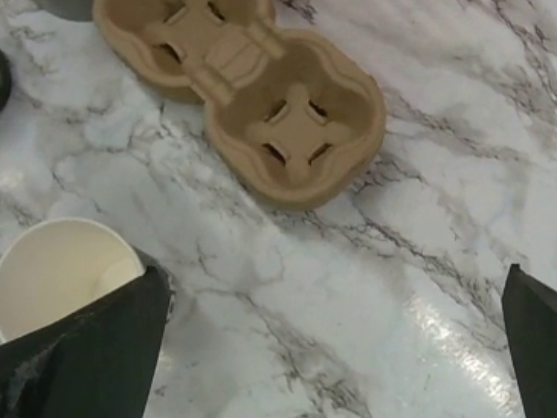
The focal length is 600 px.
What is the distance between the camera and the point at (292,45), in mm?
I'd estimate 404 millimetres.
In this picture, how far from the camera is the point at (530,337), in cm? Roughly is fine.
Estimated at 12 centimetres.
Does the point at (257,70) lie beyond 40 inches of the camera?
No.
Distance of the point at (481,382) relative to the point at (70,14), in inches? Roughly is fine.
It's about 16 inches.
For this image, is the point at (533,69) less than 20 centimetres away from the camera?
No.
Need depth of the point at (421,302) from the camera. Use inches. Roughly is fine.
Around 17 inches.
